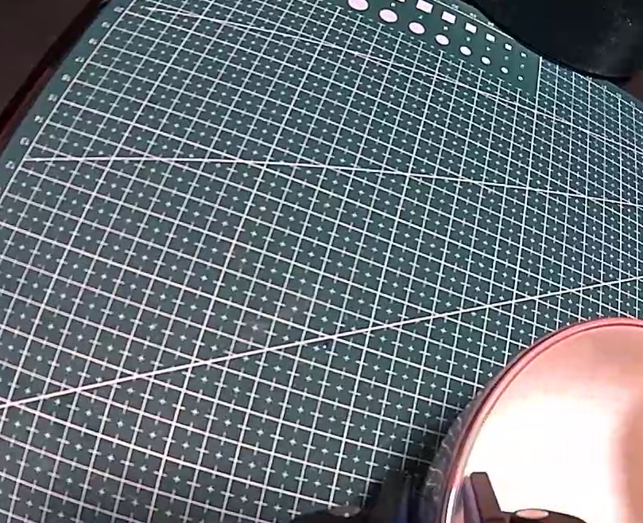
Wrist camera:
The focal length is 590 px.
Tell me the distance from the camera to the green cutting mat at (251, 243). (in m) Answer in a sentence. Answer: From the lens, the green cutting mat at (251, 243) is about 0.192 m away.
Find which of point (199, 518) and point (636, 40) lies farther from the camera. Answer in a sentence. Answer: Between point (199, 518) and point (636, 40), the greater distance from the camera belongs to point (636, 40).
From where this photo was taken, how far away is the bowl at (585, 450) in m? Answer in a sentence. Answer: Relative to the camera, the bowl at (585, 450) sits at a depth of 0.141 m.
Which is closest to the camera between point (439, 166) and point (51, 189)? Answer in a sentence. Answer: The nearer to the camera, of point (439, 166) and point (51, 189), is point (51, 189).
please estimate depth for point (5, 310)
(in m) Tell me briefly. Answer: Point (5, 310) appears at a camera distance of 0.163 m.
